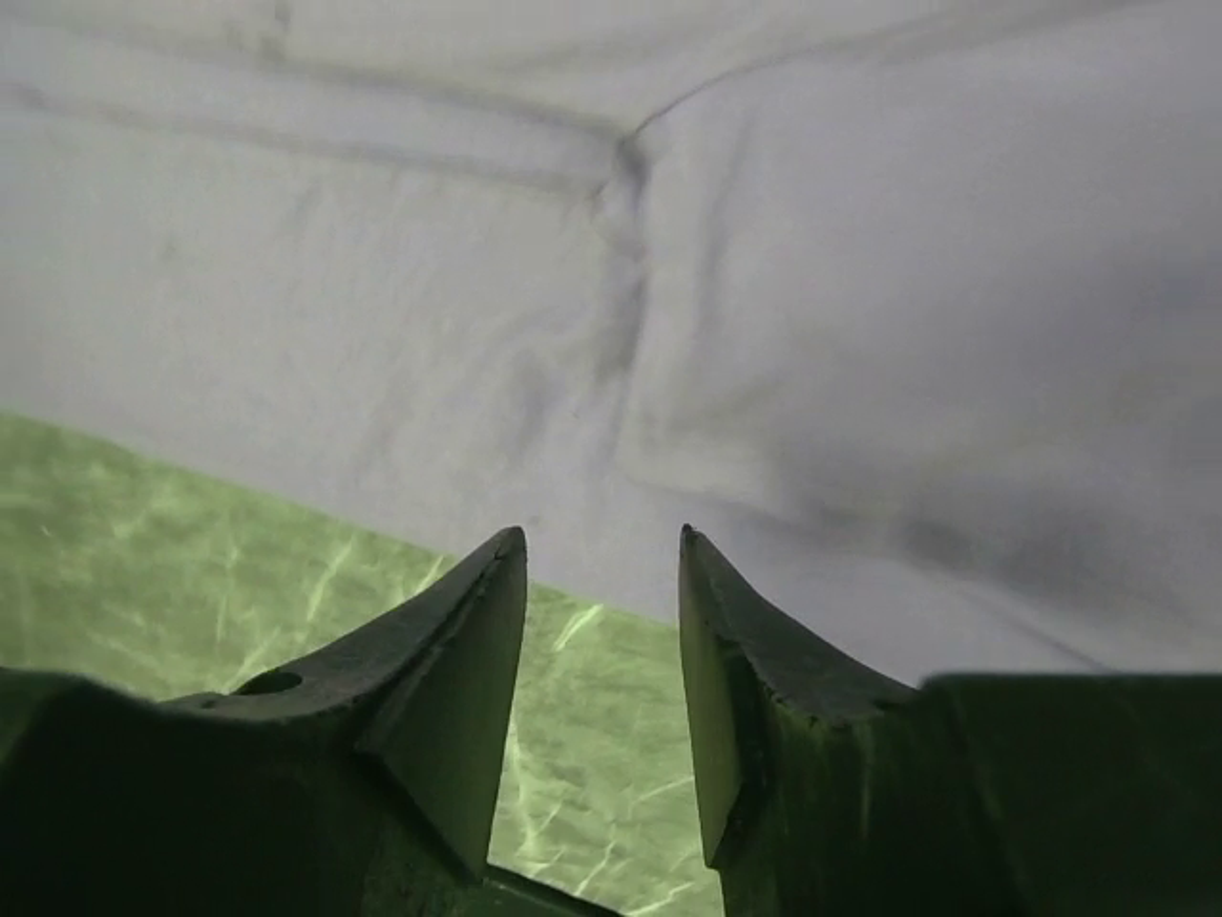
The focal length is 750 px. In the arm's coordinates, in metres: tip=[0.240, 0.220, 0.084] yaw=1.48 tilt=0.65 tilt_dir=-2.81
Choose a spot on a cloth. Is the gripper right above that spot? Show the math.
Cloth: at (930, 342)
Spot straight below the gripper: (685, 451)
Gap right in the picture ≈ 0.062 m
Gap up in the picture ≈ 0.034 m
Picture right, in the arm's axes = (cos(yaw), sin(yaw)) = (cos(1.48), sin(1.48)) = (0.091, 0.996)
Picture up, in the arm's axes = (-sin(yaw), cos(yaw)) = (-0.996, 0.091)
Move = gap right * picture right + gap up * picture up = 0.062 * (0.091, 0.996) + 0.034 * (-0.996, 0.091) = (-0.028, 0.065) m
Goal = tip + move = (0.240, 0.220) + (-0.028, 0.065) = (0.212, 0.285) m
Length of the move = sqrt((-0.028)^2 + 0.065^2) = 0.071 m
Lined up (within 0.02 m)? 0.071 >= 0.02, so no
